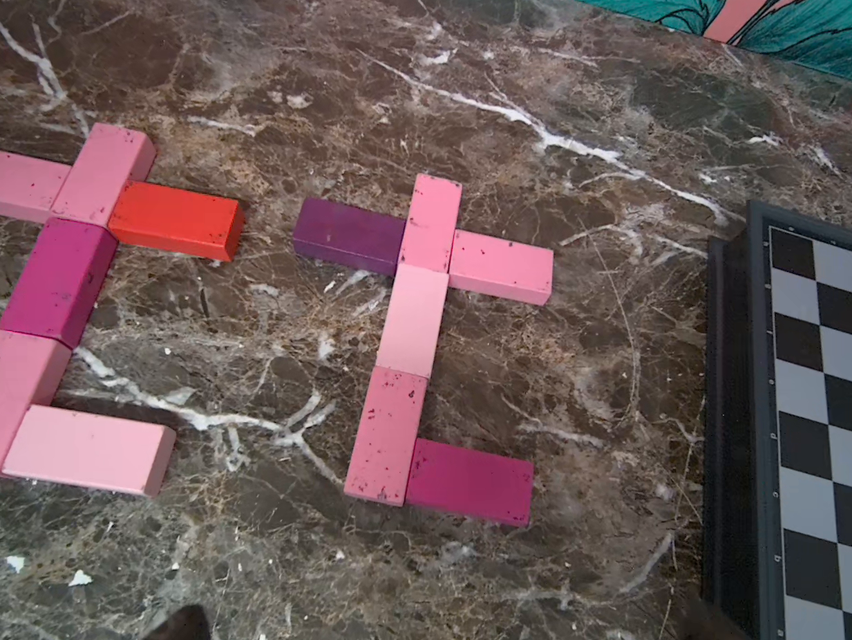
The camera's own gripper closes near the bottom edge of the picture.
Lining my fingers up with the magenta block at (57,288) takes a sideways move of 19.1 cm left.
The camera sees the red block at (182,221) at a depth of 25.0 cm.
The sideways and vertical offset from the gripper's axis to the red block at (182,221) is 14.2 cm left and 3.9 cm up.
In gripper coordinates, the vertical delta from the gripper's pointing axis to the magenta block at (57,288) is 1.6 cm up.
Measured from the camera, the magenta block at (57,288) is 22.9 cm away.
